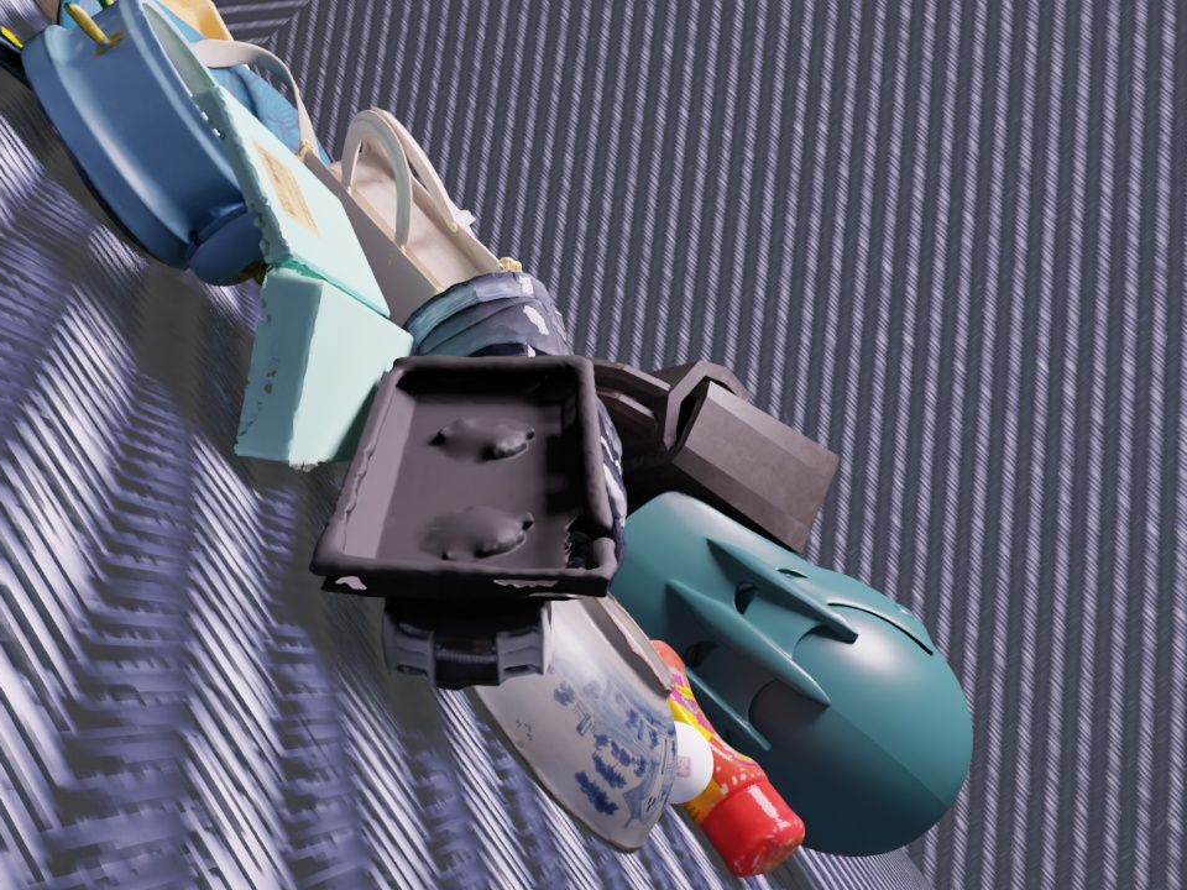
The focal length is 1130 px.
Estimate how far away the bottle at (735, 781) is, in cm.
63.7
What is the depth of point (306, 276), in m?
0.445
